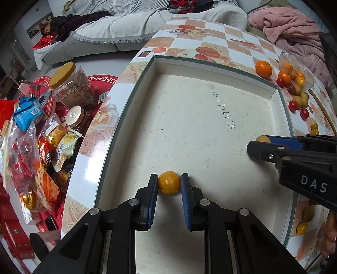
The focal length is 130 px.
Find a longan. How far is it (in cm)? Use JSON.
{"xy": [263, 138], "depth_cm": 12.1}
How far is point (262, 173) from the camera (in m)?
0.128
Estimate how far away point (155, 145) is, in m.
0.145
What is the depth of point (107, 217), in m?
0.067
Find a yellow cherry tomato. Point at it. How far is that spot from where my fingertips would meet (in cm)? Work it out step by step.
Where the fingertips would meet: at (169, 178), depth ≈ 13.1 cm
Yellow cherry tomato: at (169, 182), depth ≈ 11.1 cm
Ahead = object depth − fingertip depth = 11.1 − 13.1 = -2.0 cm
Right of the fingertips ≈ 0.0 cm
Down from the fingertips ≈ -0.1 cm
Straight-line distance = √(ahead² + right² + down²) = √((-2.0)² + 0.0² + (-0.1)²) = 2.0 cm
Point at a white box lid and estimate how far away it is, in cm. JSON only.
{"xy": [189, 69], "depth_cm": 17.3}
